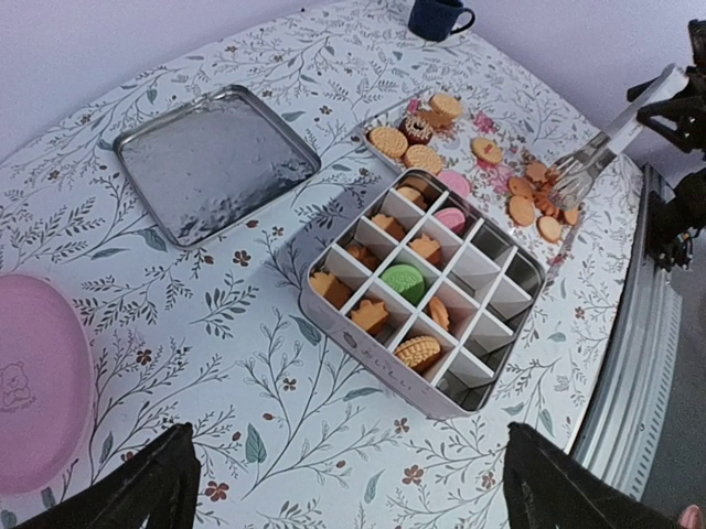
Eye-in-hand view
Keeping the gripper fixed, which way in the image must the pink plate near 45,353 be moved to line up with it: left or right? -> right
What horizontal direction, left or right, takes the rose-print cloth near 204,342 to the pink plate near 45,353 in this picture? -> left
Would going 4 in forward take the gripper's fingertips beyond the rose-print cloth near 204,342? -> no
